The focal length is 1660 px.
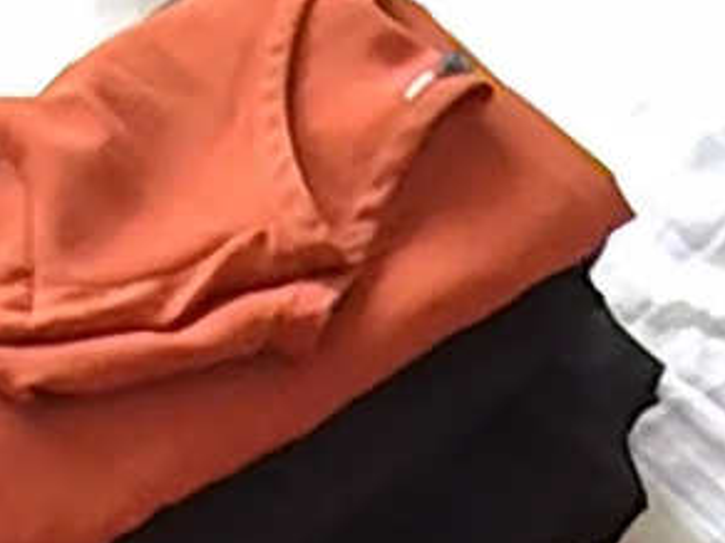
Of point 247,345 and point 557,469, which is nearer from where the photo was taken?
point 247,345

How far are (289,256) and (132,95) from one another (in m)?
0.093

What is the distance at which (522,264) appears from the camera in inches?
20.73

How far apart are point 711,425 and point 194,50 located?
0.804 feet

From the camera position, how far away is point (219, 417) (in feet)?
1.563

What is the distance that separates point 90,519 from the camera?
1.471 ft

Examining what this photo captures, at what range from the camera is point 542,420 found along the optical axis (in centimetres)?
54.8

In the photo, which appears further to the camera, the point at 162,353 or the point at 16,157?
the point at 16,157

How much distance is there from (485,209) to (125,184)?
0.376 feet

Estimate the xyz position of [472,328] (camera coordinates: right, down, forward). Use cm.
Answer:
(3.5, 1.8, 53.1)

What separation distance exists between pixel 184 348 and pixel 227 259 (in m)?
0.035

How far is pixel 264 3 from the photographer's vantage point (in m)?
0.584

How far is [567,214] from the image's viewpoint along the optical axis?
0.539 metres

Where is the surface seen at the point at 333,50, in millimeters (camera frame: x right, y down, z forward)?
(-10, -76, 566)

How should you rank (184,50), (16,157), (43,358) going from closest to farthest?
(43,358)
(16,157)
(184,50)

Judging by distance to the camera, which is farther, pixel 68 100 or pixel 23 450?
pixel 68 100

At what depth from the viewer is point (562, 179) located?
0.544 meters

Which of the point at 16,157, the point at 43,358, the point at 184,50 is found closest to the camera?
the point at 43,358

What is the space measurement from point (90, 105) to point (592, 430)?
0.199 m

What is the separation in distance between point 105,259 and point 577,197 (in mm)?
156

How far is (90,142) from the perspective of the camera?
0.529m

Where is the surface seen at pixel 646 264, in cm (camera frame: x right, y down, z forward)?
(11.7, -0.3, 68.9)

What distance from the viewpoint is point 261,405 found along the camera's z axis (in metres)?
0.484
